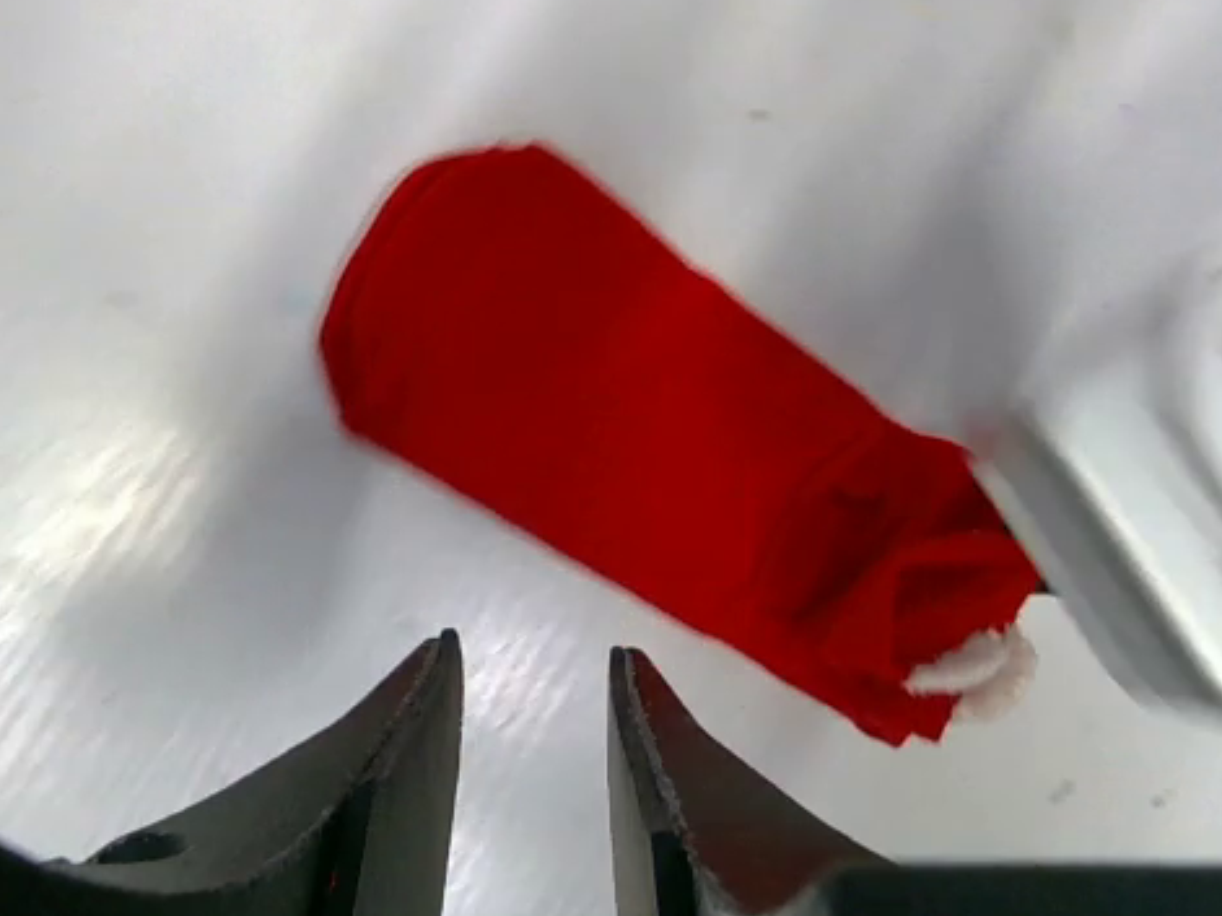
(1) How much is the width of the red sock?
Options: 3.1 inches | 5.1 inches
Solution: 3.1 inches
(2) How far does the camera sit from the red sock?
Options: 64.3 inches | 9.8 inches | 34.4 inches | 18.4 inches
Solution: 9.8 inches
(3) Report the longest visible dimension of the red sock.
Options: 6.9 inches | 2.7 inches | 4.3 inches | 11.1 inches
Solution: 6.9 inches
